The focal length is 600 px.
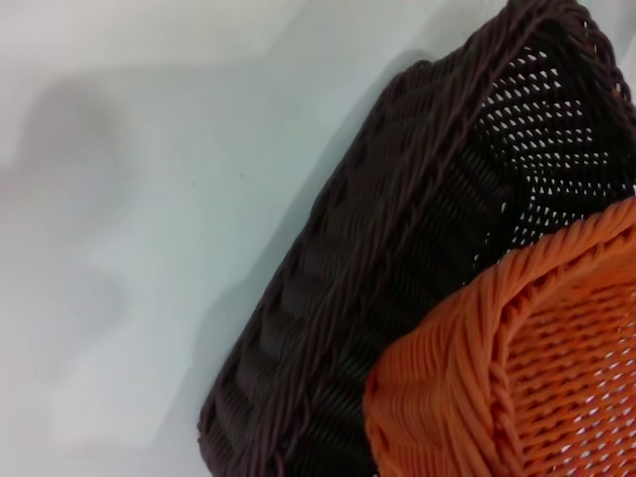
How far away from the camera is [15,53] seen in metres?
0.221

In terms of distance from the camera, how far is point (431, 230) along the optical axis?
358 millimetres

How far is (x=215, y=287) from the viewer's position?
0.964ft

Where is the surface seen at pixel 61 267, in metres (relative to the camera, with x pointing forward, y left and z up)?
(0.247, 0.107, -0.011)

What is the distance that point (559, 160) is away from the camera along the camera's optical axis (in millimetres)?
350

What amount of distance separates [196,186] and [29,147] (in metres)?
0.071

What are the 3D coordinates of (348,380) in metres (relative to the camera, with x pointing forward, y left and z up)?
(0.346, -0.013, -0.080)

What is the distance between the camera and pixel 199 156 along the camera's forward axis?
274mm

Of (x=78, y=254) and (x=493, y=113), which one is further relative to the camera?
(x=493, y=113)

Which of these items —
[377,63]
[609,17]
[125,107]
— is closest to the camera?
[125,107]

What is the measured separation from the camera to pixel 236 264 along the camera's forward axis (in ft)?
0.979

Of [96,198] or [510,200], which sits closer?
[96,198]

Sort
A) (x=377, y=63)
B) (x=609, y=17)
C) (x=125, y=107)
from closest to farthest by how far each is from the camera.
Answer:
(x=125, y=107)
(x=377, y=63)
(x=609, y=17)

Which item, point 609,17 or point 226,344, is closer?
point 226,344

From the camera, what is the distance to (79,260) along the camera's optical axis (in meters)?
0.251

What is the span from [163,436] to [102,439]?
0.030m

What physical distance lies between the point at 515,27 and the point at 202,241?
167mm

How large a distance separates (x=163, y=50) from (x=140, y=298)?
0.356ft

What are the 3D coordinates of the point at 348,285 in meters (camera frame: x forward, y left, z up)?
(0.224, -0.009, -0.017)

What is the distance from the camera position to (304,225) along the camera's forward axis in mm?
319

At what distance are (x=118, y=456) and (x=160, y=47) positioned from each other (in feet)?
0.607

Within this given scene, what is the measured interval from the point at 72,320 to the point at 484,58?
0.664 feet

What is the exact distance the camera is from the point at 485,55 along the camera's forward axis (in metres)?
0.248
